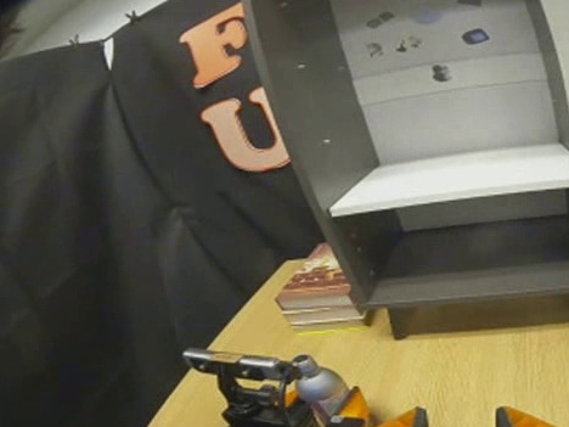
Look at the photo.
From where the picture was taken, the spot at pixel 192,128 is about 1.18 meters away.
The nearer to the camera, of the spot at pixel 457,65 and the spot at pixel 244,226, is the spot at pixel 457,65.
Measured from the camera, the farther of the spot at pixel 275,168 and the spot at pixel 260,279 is the spot at pixel 260,279.
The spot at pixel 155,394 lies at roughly 1.28 meters from the camera.
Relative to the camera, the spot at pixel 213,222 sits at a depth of 1.31 meters.
